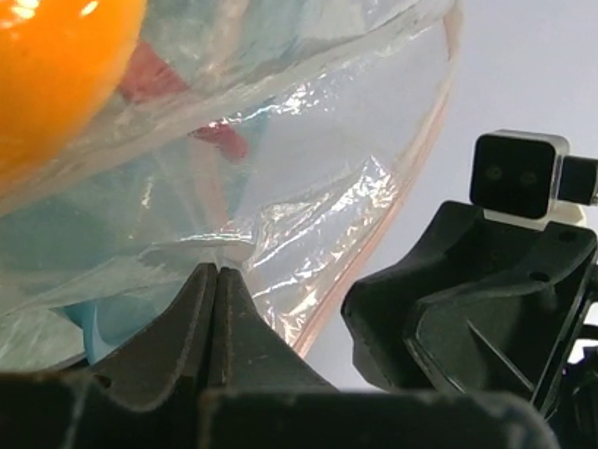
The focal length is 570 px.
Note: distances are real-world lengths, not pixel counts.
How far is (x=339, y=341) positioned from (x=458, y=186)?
0.843 feet

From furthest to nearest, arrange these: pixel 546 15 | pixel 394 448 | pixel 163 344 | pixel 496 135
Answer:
pixel 546 15 → pixel 496 135 → pixel 163 344 → pixel 394 448

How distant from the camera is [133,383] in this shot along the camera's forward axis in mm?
73

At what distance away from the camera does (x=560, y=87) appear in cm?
75.8

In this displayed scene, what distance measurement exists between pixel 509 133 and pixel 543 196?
0.038m

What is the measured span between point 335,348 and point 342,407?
0.764 meters

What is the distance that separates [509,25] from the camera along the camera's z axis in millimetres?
763

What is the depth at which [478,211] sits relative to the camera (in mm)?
293

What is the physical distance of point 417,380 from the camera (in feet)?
0.768

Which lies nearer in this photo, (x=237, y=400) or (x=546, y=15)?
(x=237, y=400)

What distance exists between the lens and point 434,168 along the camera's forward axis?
77.0 centimetres

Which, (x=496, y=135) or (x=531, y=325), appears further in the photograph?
(x=496, y=135)

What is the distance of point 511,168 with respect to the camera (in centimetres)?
31.3

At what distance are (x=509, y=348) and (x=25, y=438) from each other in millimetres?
241

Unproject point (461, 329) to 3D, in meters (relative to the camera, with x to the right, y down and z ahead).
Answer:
(0.057, 0.037, 0.211)

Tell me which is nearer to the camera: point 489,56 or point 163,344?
point 163,344

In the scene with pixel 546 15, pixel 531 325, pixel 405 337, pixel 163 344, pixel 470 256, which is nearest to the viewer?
pixel 163 344

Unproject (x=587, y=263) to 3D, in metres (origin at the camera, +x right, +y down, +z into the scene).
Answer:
(0.125, 0.017, 0.261)

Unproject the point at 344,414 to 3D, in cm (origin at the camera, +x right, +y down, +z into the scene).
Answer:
(0.3, 1.1, 3.3)

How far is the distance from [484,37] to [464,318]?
64.7cm

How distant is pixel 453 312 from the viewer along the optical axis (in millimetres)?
205

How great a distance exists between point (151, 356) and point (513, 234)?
240 millimetres

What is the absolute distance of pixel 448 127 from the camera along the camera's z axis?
2.521 ft
